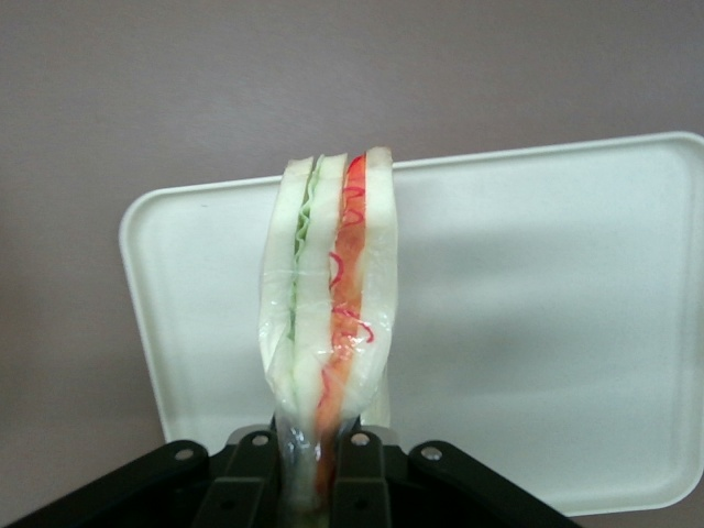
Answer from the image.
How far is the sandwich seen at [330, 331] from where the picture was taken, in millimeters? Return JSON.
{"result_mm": 141}
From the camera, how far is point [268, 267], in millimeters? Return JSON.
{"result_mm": 151}
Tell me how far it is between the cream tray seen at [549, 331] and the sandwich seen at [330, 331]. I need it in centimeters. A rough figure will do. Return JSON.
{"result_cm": 21}
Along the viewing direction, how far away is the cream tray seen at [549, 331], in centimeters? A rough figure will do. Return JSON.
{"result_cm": 29}
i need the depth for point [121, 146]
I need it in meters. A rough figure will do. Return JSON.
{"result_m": 0.27}
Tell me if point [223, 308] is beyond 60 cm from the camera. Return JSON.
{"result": false}
